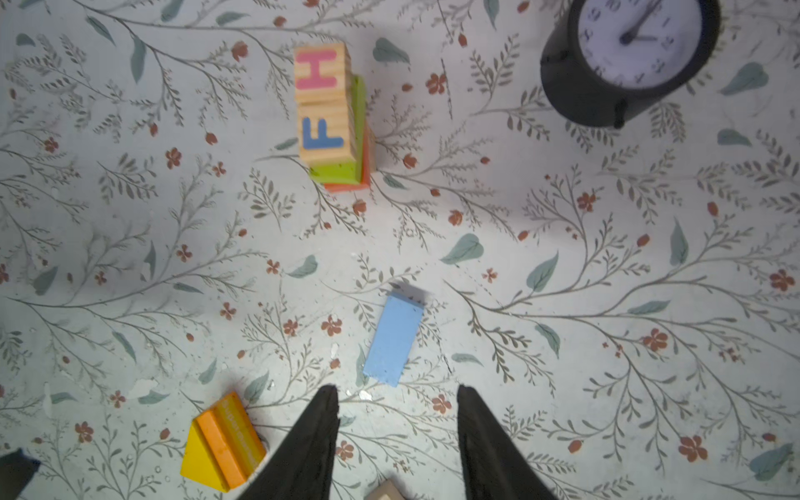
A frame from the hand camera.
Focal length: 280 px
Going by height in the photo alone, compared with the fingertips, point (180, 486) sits lower.
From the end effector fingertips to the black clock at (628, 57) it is 0.238 meters.
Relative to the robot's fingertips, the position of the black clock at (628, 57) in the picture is higher.
